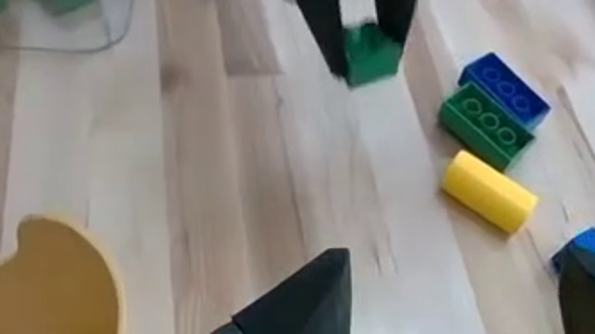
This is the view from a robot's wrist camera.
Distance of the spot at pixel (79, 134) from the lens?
15.5 in

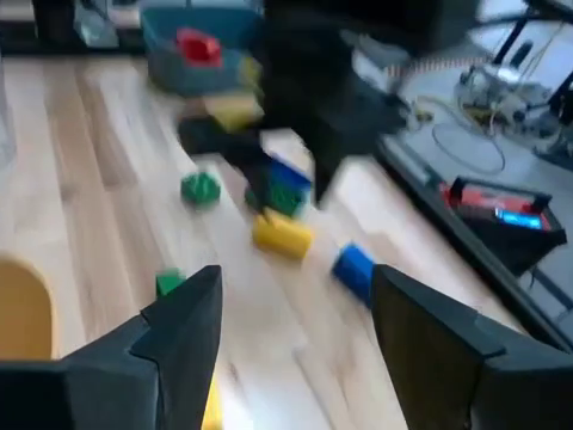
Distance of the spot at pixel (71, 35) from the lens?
22.3 in

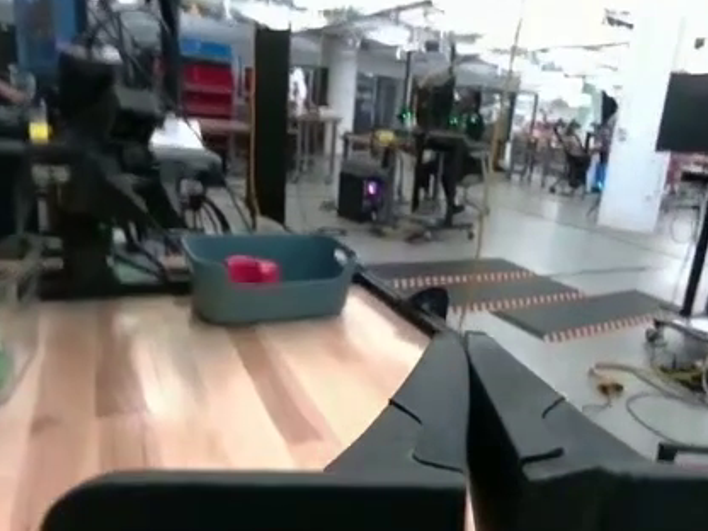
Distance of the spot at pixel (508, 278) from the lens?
172.4 in

